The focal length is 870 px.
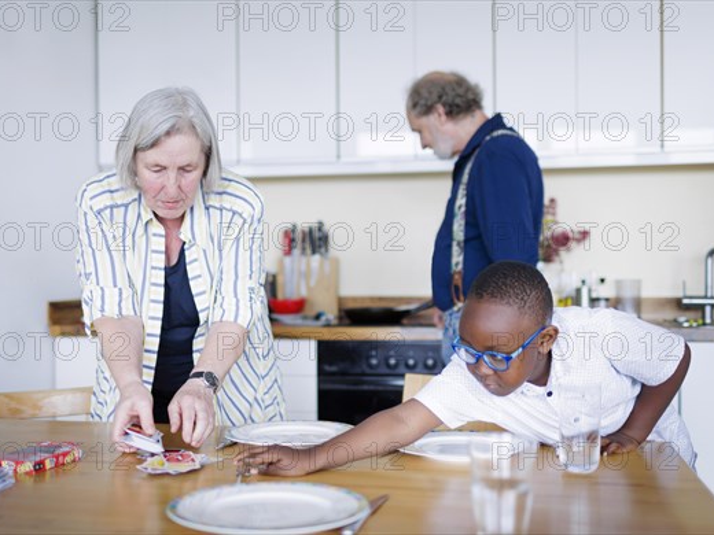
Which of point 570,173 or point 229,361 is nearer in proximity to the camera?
point 229,361

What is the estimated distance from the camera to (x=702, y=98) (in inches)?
118

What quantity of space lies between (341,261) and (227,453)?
7.08 feet

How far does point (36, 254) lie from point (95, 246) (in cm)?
139

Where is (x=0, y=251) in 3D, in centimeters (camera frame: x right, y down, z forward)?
(-114, -5, 277)

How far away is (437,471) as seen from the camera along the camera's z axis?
131cm

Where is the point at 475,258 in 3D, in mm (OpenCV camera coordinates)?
(313, -24, 2285)

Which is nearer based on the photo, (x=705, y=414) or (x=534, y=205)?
(x=534, y=205)

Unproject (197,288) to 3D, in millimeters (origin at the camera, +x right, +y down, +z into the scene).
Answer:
(-335, 45, 1809)

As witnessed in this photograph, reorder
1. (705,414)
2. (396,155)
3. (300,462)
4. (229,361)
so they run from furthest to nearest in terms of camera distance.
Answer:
(396,155), (705,414), (229,361), (300,462)

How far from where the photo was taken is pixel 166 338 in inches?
73.3

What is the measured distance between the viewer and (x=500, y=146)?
2.23 metres

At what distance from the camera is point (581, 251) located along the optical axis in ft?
11.0

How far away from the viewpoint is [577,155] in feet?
10.2

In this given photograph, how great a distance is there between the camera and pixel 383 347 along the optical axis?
2948 millimetres

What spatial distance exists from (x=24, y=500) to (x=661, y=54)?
2.63 m

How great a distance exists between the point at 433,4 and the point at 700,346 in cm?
152

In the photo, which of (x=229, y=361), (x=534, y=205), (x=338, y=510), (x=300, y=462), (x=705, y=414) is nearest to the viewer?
(x=338, y=510)

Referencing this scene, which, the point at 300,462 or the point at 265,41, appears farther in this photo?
the point at 265,41

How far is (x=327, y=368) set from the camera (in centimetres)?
297

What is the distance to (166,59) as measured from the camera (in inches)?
132

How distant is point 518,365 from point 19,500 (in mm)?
782

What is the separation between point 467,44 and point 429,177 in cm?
57
